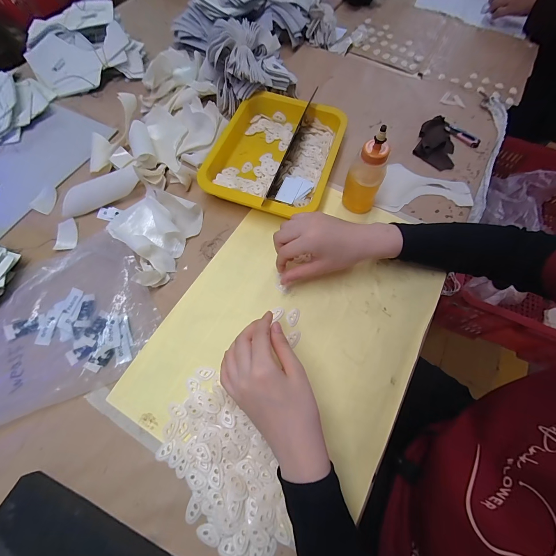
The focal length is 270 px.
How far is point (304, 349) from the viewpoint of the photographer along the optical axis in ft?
1.161

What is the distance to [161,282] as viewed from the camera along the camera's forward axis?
0.380 meters

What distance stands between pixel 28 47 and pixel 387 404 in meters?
0.927

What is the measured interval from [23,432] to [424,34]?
1.142 meters

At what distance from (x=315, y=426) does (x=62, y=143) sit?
0.633 metres

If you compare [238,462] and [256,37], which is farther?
[256,37]

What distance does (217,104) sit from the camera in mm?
514

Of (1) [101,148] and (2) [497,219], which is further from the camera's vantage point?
(2) [497,219]

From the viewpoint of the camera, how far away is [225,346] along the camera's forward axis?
35.7 centimetres

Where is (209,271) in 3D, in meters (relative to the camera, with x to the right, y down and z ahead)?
(-0.101, -0.009, 0.393)

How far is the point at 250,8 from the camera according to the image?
21.56 inches

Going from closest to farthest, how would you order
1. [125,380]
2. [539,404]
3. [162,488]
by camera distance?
1. [539,404]
2. [162,488]
3. [125,380]

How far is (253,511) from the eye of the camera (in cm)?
27.9

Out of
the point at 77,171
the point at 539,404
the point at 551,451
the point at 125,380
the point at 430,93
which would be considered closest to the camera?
the point at 551,451

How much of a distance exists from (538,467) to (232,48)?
0.672 metres

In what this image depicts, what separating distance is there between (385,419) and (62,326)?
1.423 feet

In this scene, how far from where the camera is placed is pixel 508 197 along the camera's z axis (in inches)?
28.69

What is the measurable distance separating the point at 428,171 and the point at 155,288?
49.2cm

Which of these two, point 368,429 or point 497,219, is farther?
point 497,219

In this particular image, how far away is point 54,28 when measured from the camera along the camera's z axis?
1.727 feet

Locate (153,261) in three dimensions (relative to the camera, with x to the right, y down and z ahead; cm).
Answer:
(-17.7, -2.4, 38.1)

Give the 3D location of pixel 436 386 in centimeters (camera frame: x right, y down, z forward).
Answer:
(27.2, 18.5, 45.9)

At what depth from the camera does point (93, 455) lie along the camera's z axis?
308mm
